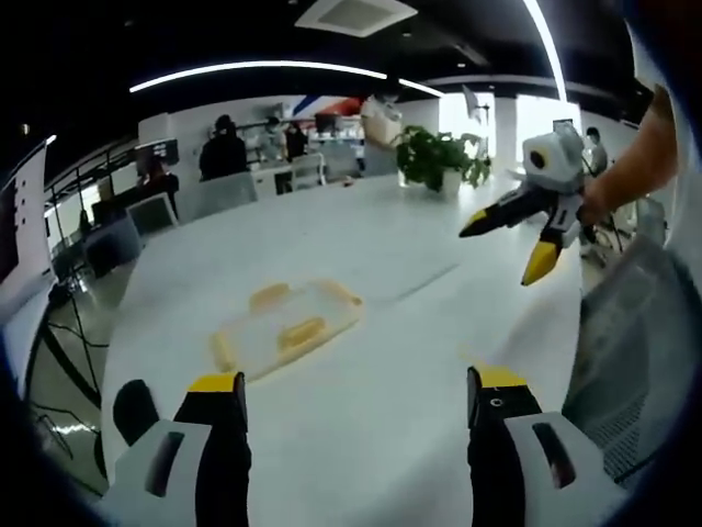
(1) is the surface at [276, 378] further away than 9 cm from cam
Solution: Yes.
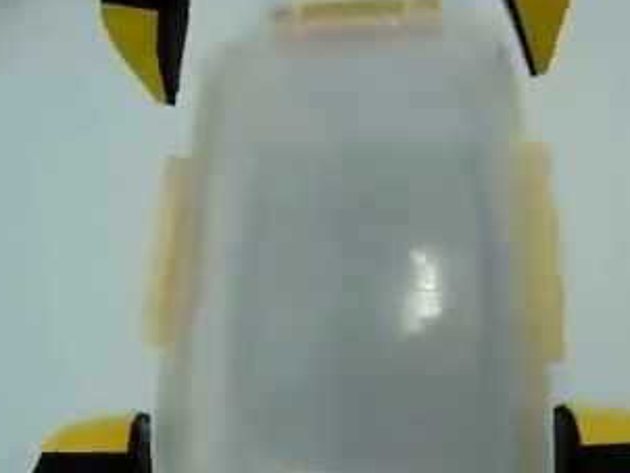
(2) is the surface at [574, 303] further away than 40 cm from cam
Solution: No.
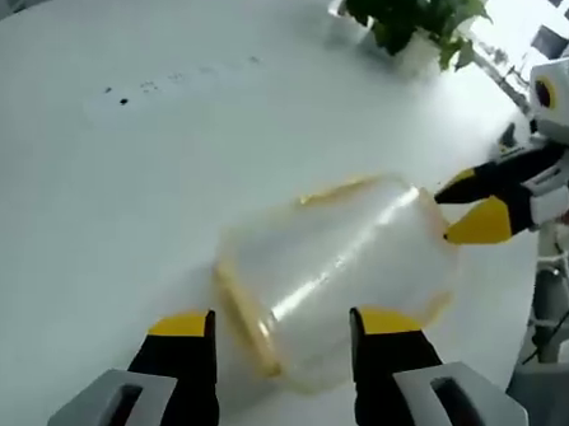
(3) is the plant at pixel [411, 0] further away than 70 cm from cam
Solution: No.
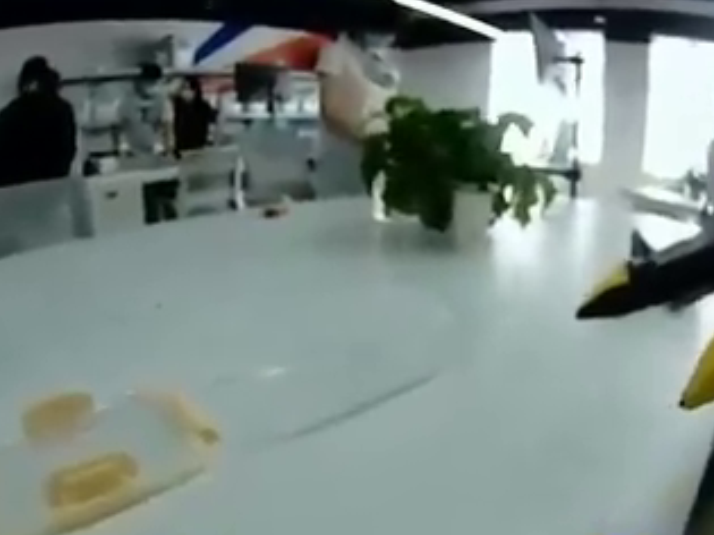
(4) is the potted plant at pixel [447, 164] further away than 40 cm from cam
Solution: Yes.
